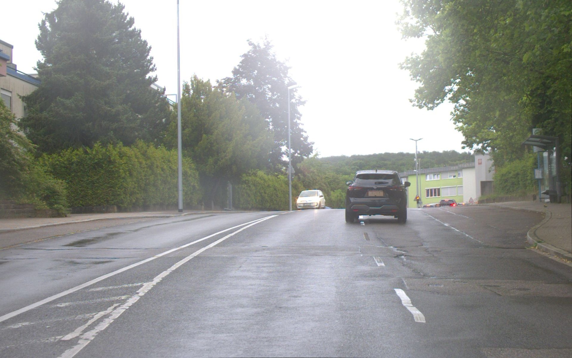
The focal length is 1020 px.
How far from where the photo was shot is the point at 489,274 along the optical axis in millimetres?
15331

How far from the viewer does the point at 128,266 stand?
16303 millimetres

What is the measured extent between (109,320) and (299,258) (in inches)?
293

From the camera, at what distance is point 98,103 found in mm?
47575

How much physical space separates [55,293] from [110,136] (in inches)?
1346

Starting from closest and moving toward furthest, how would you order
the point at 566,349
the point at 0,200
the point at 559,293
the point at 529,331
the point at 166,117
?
the point at 566,349 < the point at 529,331 < the point at 559,293 < the point at 0,200 < the point at 166,117

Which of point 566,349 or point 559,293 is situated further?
point 559,293

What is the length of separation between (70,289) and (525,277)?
647 centimetres

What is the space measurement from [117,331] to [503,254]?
1086 centimetres

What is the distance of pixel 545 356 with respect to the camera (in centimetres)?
851

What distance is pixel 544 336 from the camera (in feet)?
31.6

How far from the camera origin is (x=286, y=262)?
1706 cm

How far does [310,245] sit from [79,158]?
2591 cm

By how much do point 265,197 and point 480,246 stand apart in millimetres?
58093

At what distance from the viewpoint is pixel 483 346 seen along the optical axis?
8905mm

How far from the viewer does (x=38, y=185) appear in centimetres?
3627

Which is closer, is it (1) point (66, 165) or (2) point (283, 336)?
(2) point (283, 336)

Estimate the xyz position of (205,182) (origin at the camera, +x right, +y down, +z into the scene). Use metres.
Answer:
(-4.67, 0.42, 60.75)

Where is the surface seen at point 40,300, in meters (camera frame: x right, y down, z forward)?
(-2.84, 1.45, 11.91)

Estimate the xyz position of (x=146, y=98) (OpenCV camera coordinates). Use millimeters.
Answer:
(-8135, -4546, 60362)

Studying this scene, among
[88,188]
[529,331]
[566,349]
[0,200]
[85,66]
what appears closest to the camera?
[566,349]

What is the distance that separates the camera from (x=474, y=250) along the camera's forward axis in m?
19.7

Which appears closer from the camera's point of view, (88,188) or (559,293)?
(559,293)
